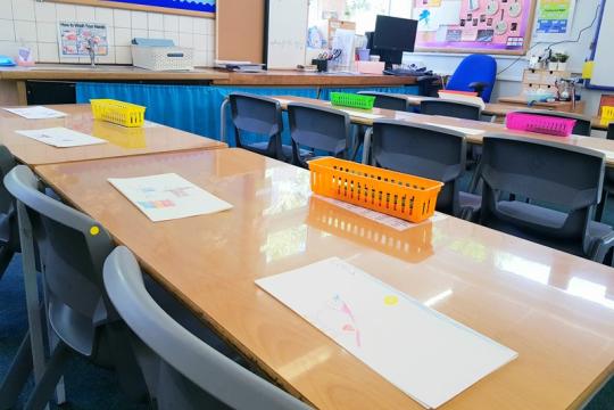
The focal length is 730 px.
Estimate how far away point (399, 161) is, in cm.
297.3
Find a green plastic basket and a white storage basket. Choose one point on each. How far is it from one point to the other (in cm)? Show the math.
Green plastic basket: pixel (353, 100), depth: about 379.2 cm
White storage basket: pixel (163, 58), depth: about 409.9 cm
Offset in the image plane: about 108.9 cm
Depth offset = 409.9 - 379.2 = 30.7 cm
Distance = sqrt(offset in the image plane^2 + depth offset^2) = sqrt(108.9^2 + 30.7^2) = 113.1 cm
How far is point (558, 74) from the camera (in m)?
5.187
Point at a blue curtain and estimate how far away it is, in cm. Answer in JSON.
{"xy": [199, 103], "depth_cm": 421.1}
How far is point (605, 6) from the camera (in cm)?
498.4
